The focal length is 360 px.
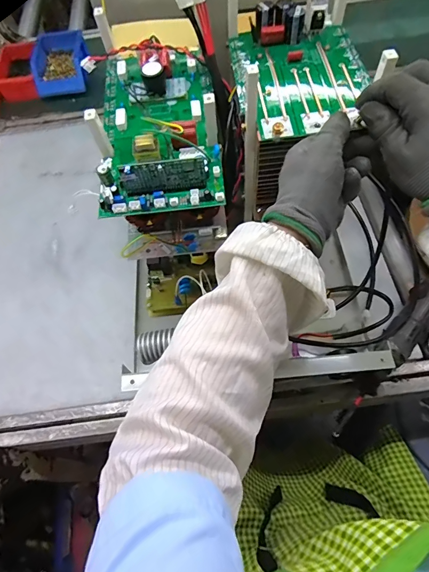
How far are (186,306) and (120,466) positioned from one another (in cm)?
30.1

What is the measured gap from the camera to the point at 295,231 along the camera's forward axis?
0.993ft

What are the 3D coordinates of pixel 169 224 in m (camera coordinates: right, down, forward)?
(-0.056, -0.077, 0.447)

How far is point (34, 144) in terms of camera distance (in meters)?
0.734

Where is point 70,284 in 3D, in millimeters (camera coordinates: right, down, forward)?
(-236, -2, 590)

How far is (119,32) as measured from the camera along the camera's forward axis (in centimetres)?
46.7

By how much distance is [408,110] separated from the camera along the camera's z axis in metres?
0.303

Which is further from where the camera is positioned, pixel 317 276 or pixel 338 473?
pixel 338 473

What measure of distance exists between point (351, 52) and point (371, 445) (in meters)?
0.597

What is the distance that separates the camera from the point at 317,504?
58.2 cm

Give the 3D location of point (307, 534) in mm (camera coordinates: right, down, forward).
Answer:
(115, 306, 442)

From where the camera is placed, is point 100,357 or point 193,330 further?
point 100,357

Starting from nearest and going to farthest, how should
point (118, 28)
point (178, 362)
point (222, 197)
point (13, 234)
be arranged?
point (178, 362) → point (222, 197) → point (118, 28) → point (13, 234)

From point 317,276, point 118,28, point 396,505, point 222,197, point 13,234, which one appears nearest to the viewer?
point 317,276

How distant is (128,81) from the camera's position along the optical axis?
422mm

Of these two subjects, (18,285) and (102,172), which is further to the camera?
(18,285)

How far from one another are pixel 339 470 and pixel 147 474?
50.6 cm

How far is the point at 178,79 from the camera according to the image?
1.342 feet

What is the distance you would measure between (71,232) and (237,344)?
1.626ft

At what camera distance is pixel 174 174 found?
1.124ft

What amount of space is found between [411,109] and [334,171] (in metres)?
0.079

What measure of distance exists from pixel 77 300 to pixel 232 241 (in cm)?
36.4

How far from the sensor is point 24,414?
49.4 centimetres
